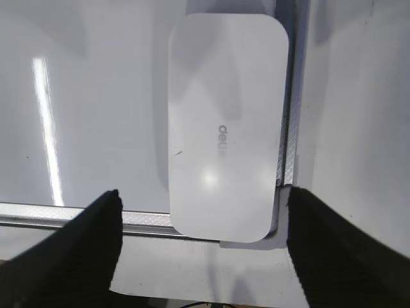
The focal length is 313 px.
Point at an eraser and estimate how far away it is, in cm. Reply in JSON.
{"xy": [226, 125], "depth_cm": 17.0}
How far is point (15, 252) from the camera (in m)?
0.274
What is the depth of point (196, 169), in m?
0.179
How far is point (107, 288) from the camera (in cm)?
10.7
